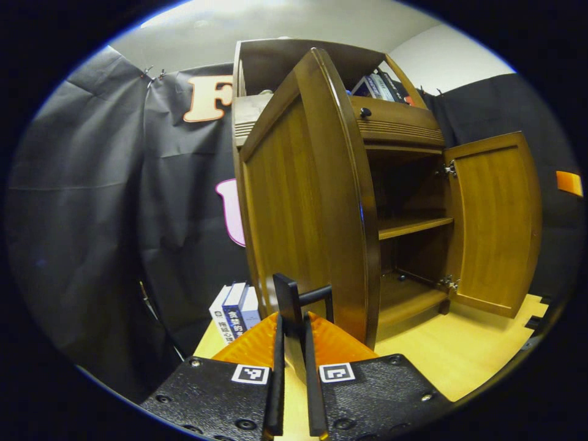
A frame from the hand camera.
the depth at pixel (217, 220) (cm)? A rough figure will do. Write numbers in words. sixty-eight centimetres
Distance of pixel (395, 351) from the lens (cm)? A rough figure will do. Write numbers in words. thirty-four centimetres
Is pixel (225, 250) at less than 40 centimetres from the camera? no
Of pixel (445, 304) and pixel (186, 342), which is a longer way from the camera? pixel (186, 342)
